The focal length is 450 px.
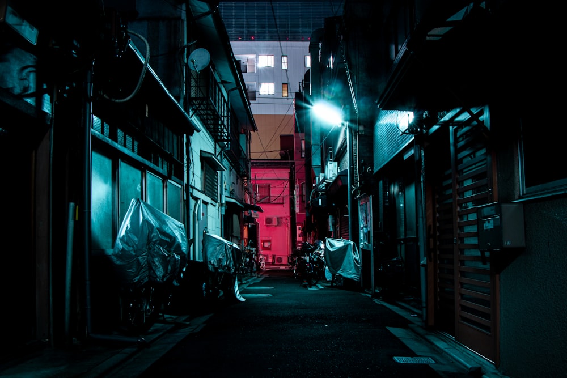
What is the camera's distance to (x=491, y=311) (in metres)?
5.21

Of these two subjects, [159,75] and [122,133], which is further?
[159,75]

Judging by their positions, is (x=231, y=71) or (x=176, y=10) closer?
(x=176, y=10)

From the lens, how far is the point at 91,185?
266 inches

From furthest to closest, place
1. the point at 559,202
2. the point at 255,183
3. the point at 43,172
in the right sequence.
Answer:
the point at 255,183 → the point at 43,172 → the point at 559,202

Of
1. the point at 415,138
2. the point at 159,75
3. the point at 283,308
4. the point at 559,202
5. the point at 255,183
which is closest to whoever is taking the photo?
the point at 559,202

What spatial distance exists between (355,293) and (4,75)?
11242 mm

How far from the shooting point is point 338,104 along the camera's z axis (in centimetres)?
2117

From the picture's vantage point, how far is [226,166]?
23.7 m

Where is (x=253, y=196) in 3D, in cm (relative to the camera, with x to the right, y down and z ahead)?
(-286, 69, 4238)

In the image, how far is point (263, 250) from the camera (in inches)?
1837

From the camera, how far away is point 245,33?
47.1m

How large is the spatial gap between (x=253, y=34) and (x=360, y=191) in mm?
34926

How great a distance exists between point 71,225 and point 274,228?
40.5m

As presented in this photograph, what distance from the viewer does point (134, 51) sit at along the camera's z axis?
8.95m

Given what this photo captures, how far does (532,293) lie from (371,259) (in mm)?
8451

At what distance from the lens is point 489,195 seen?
17.7ft

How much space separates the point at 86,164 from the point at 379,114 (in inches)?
428

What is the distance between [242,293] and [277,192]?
3115 cm

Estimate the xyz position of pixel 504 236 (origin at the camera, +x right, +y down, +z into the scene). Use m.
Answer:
(2.20, 0.47, 4.48)

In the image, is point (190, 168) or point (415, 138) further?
point (190, 168)

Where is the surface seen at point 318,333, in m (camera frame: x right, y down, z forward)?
(0.59, 2.39, 7.43)

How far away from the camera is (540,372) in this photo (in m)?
4.07
